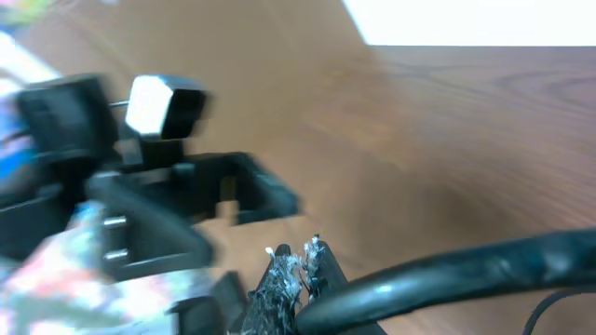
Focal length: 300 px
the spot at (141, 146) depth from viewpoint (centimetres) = 22.0
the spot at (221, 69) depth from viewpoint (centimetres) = 84.8
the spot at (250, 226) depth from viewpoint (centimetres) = 74.4
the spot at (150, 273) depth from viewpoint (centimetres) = 17.4
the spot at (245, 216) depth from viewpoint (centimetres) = 27.6
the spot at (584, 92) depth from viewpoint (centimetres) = 46.0
